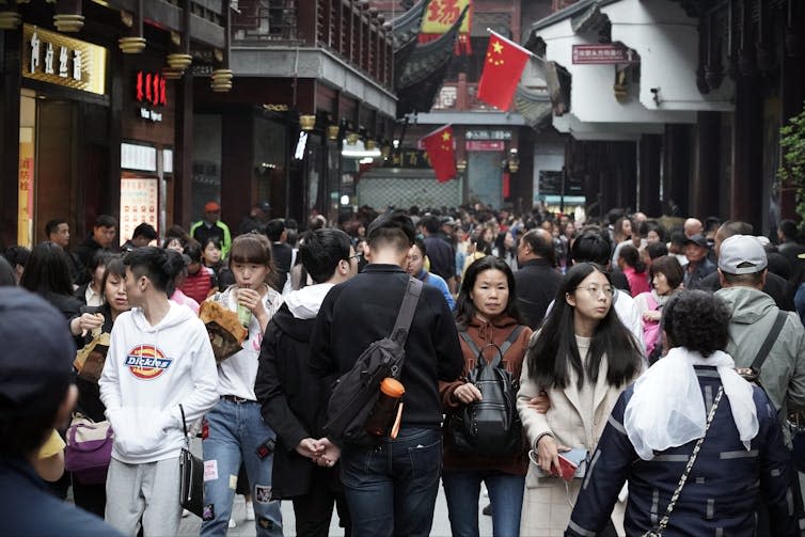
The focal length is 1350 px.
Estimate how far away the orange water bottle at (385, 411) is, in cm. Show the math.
Opposite edges: (395, 378), (378, 437)
Actual size ≈ 24.0 cm
Size in pixels = √((395 - 378)² + (437 - 378)²) = 61 px
Depth = focal length · actual size / size in pixels = 1350 · 24.0 / 61 = 531.1 cm
